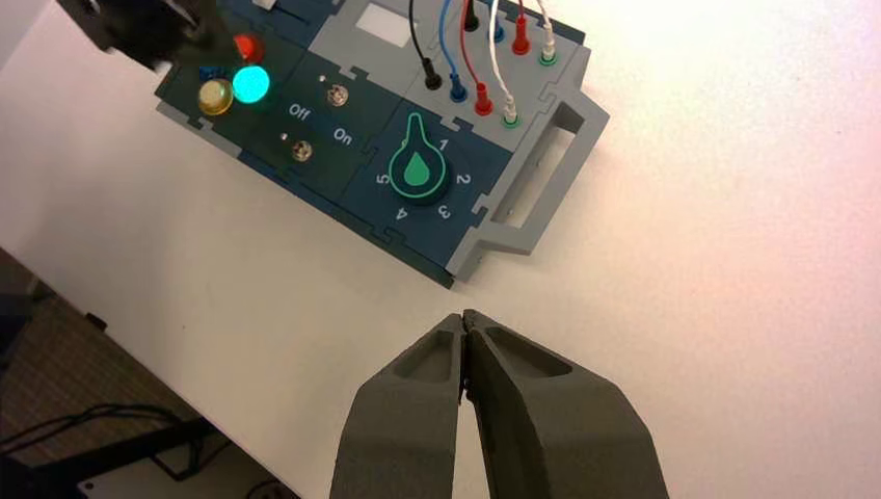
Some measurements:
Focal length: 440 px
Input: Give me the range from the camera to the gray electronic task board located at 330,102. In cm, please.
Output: About 35.7 cm.
